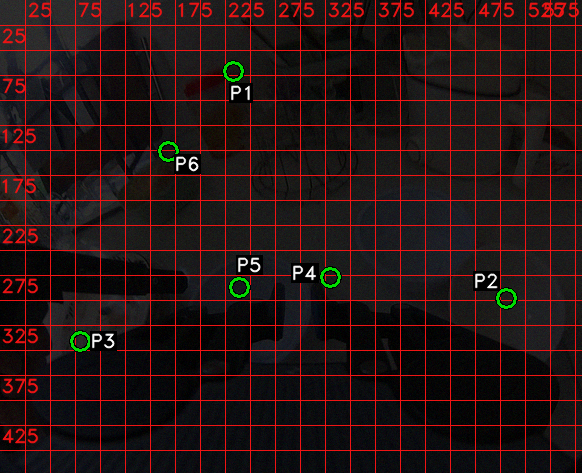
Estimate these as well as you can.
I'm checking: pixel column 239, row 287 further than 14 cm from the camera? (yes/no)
yes
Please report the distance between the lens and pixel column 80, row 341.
From the viewpoint of this photo, pixel column 80, row 341 is 25.4 cm away.
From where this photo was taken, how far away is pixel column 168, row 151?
From the lens, pixel column 168, row 151 is about 60.2 cm away.
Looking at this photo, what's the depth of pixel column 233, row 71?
The z-distance from the camera to pixel column 233, row 71 is 49.0 cm.
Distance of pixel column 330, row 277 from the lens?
As far as I can tell, pixel column 330, row 277 is 27.8 cm from the camera.
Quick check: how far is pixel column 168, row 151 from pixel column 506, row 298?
Pixel column 168, row 151 and pixel column 506, row 298 are 70.9 cm apart.
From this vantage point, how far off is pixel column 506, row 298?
The distance between the lens and pixel column 506, row 298 is 19.9 cm.
